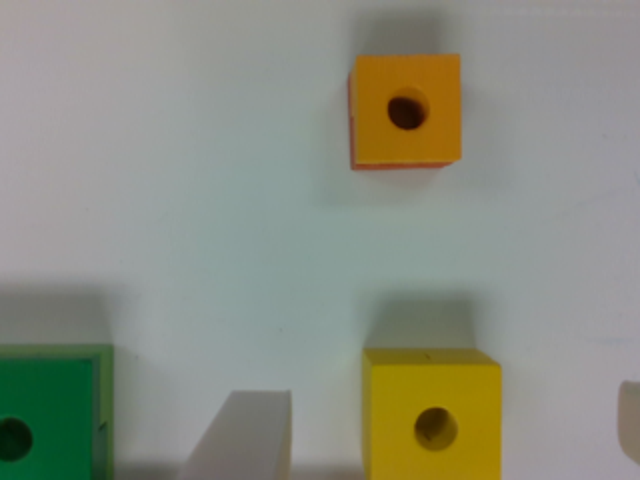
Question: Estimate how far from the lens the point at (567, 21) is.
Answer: 26.6 centimetres

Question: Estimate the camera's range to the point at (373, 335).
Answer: 26.4 centimetres

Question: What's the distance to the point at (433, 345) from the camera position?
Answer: 26.5 centimetres

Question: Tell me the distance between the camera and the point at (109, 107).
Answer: 25.7 centimetres

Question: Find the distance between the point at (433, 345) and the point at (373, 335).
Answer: 2.6 centimetres

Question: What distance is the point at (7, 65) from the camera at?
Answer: 25.5 centimetres

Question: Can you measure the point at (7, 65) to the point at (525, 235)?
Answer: 22.9 centimetres

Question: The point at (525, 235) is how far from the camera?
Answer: 26.6 centimetres

